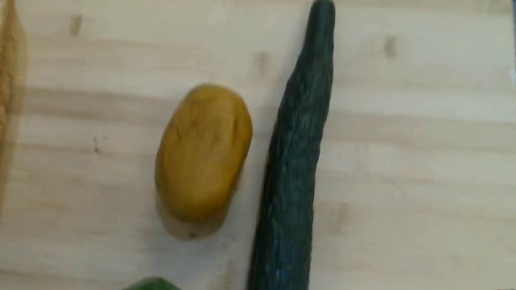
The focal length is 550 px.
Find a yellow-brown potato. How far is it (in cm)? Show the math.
Position in the image: (207, 135)
Opposite edges: (178, 219), (225, 88)
Size in the image = √((225 − 178)² + (219 − 88)²) = 139 px
Physical size ≈ 8.9 cm
Depth = focal length × physical size ÷ size in the image = 550 × 8.9 ÷ 139 = 35.2 cm
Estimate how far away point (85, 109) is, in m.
0.416
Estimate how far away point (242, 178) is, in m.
0.391
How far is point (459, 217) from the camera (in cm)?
37.3
